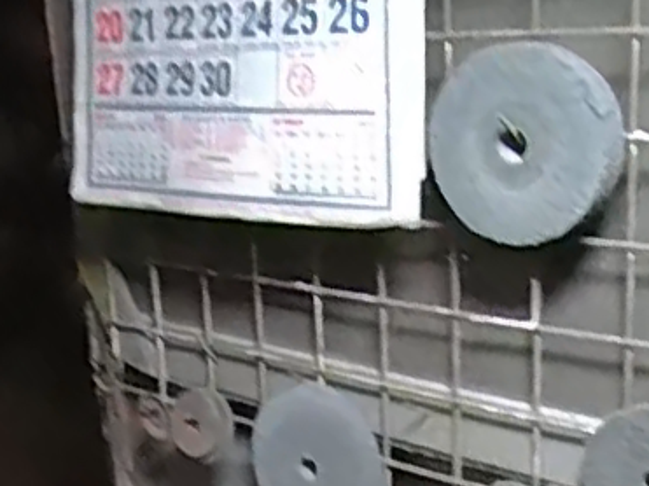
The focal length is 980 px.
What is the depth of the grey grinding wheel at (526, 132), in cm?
52.8
